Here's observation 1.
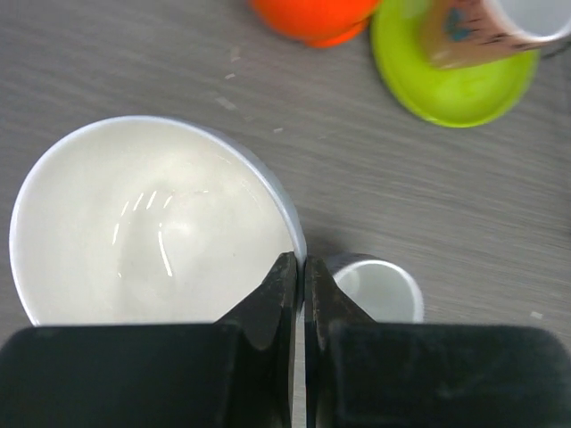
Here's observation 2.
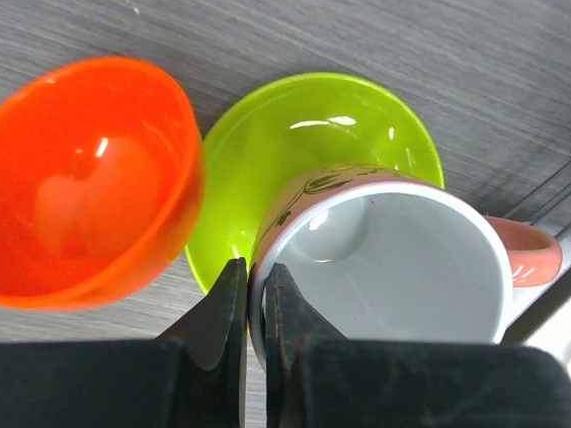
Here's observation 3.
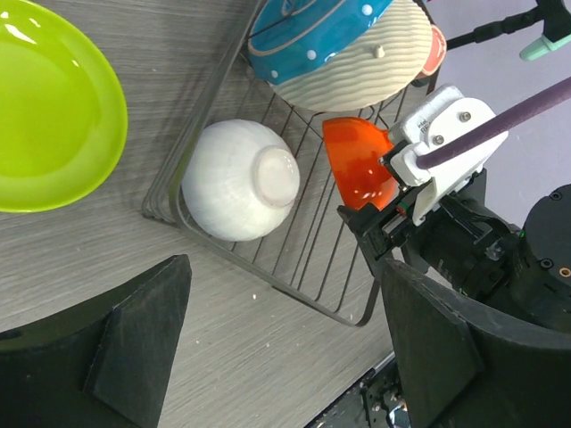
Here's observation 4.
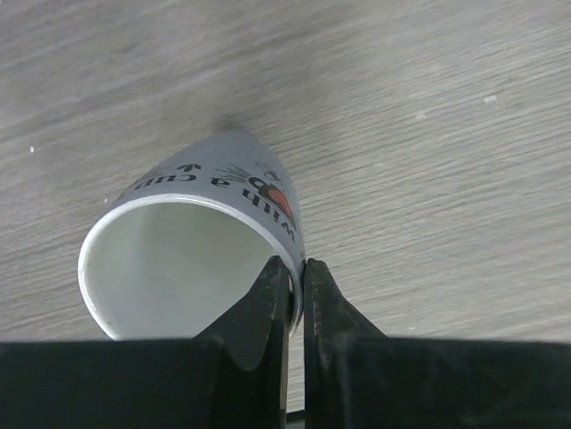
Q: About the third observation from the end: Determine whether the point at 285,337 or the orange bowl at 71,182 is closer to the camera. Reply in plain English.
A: The point at 285,337 is closer to the camera.
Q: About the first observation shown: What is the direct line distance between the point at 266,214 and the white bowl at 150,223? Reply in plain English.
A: It's about 5.9 centimeters.
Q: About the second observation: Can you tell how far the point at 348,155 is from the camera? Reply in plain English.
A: Around 25.0 centimeters.
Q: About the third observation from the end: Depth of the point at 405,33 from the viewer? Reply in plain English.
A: Around 24.9 centimeters.
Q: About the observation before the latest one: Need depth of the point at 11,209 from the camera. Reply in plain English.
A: Around 26.6 centimeters.
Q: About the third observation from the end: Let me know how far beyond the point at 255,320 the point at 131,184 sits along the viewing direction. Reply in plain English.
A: Around 7.1 centimeters deeper.
